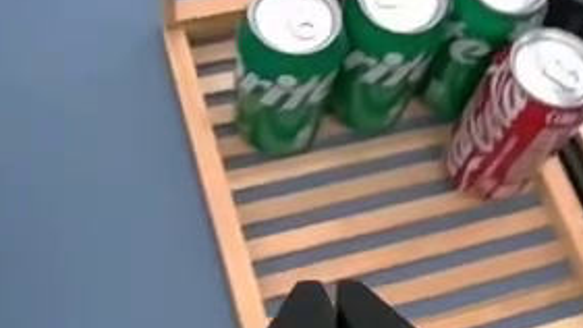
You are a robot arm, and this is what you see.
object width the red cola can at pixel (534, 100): 2.4 inches.
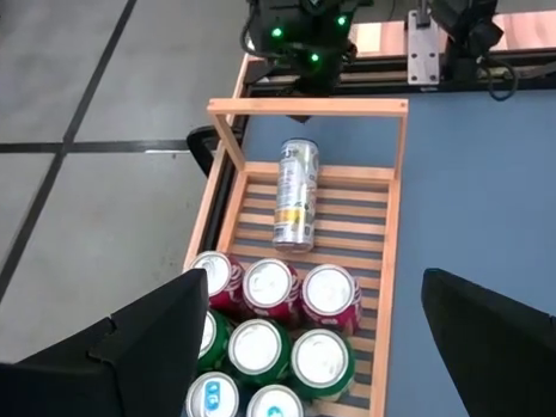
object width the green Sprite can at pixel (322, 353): 2.3 inches.
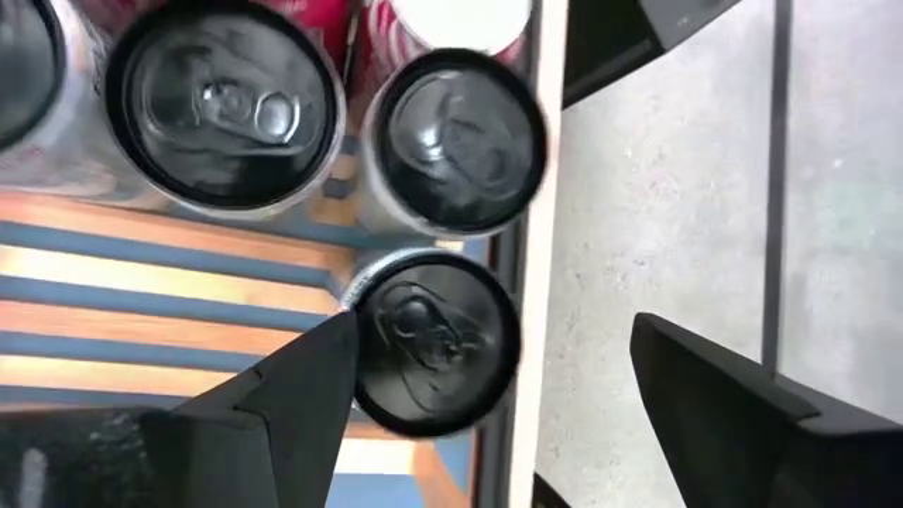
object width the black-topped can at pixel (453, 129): 2.1 inches.
